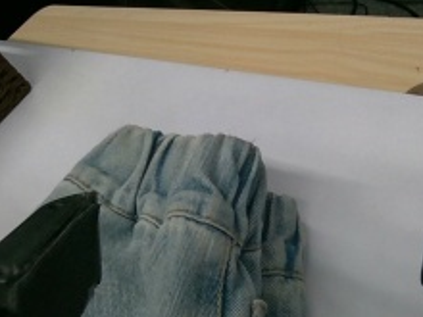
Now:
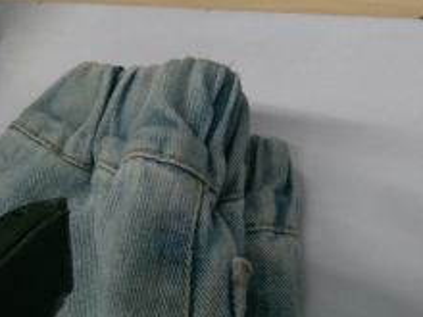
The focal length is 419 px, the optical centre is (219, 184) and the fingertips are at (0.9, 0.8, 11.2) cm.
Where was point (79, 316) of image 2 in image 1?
out of view
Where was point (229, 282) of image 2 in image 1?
out of view
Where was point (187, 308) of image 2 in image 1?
out of view
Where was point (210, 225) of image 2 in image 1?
[236, 273]
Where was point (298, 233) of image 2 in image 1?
[304, 277]
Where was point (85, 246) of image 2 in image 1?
[130, 283]
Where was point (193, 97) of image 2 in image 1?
[223, 167]
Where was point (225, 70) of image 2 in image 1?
[249, 145]
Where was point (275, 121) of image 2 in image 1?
[286, 177]
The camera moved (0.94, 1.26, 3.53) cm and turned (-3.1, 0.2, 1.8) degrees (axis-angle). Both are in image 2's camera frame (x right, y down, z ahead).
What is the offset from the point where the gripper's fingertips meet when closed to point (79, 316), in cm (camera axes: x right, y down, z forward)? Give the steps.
Match in image 1: out of view, so can't triangulate
Depth ≈ 13.4 cm
Right of the camera = (x - centre x) × depth / focal length = (79 - 219) × 13.4 / 419 = -4.5 cm
Down from the camera = (y - centre y) × depth / focal length = (316 - 184) × 13.4 / 419 = 4.2 cm
Offset = (right, down, depth) - fingertips = (-4.5, 4.2, 13.4) - (0.9, 0.8, 11.2) = (-5.4, 3.4, 2.2) cm
Would closing now pinch that exact spot? no
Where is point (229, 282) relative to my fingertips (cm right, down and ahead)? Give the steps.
Match in image 1: out of view, so can't triangulate
Depth ≈ 12.0 cm
Right of the camera = (x - centre x) × depth / focal length = (229 - 219) × 12.0 / 419 = 0.3 cm
Down from the camera = (y - centre y) × depth / focal length = (282 - 184) × 12.0 / 419 = 2.8 cm
Offset = (right, down, depth) - fingertips = (0.3, 2.8, 12.0) - (0.9, 0.8, 11.2) = (-0.6, 2.0, 0.8) cm
Would closing now pinch that exact spot? no
